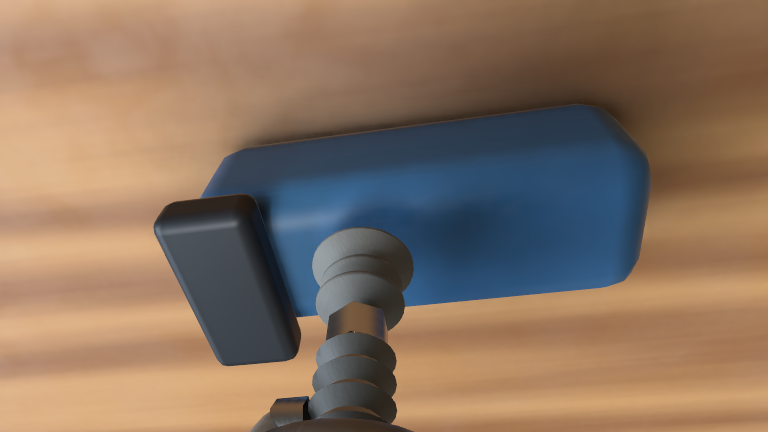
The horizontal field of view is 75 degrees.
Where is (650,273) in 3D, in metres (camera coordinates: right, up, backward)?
(0.107, -0.023, -0.201)

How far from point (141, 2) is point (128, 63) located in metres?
0.020

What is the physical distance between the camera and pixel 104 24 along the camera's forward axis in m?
0.150

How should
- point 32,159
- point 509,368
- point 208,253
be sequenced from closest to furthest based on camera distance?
point 208,253
point 32,159
point 509,368

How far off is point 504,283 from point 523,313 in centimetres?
7.6

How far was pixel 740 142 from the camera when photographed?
0.554 ft

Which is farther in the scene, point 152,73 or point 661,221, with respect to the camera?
point 661,221

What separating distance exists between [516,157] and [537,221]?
18 millimetres

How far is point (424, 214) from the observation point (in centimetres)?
13.3

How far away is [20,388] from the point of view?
248 millimetres

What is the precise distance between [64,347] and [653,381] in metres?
0.275

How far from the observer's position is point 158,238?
12.7cm

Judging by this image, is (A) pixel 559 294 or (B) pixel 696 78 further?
(A) pixel 559 294

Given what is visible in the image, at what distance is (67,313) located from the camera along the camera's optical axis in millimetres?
219

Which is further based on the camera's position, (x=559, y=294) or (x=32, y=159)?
(x=559, y=294)

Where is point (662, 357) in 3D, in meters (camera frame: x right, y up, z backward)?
(0.127, -0.064, -0.229)

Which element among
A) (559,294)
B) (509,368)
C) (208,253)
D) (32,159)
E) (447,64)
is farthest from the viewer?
(509,368)

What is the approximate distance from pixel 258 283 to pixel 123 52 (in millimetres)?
85

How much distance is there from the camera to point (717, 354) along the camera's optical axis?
0.745ft

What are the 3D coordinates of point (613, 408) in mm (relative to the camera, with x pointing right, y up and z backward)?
(114, -96, -250)

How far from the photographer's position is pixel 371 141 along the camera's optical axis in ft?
0.496

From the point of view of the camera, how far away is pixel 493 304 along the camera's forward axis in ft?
0.695

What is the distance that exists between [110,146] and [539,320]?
18.1cm
